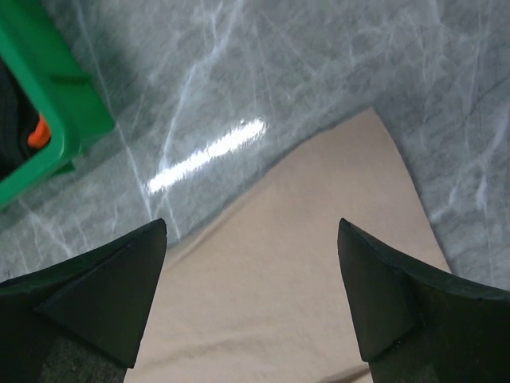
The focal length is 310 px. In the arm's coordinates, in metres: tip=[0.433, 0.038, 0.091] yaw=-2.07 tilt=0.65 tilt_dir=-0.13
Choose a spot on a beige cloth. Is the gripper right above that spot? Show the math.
Beige cloth: pixel (250, 309)
Where the gripper would land: (284, 187)
Gap right in the image ≈ -0.027 m
Gap up in the image ≈ -0.107 m
Image right, in the arm's axes = (cos(yaw), sin(yaw)) = (cos(-2.07), sin(-2.07)) = (-0.479, -0.878)
Image up, in the arm's axes = (-sin(yaw), cos(yaw)) = (0.878, -0.479)
Move = gap right × image right + gap up × image up = -0.027 × (-0.479, -0.878) + (-0.107) × (0.878, -0.479) = (-0.081, 0.075) m
Target = tip + move = (0.433, 0.038) + (-0.081, 0.075) = (0.352, 0.113) m
Length of the move = √((-0.081)² + 0.075²) = 0.110 m
Lined up (within 0.02 m)? 0.110 ≥ 0.02, so no
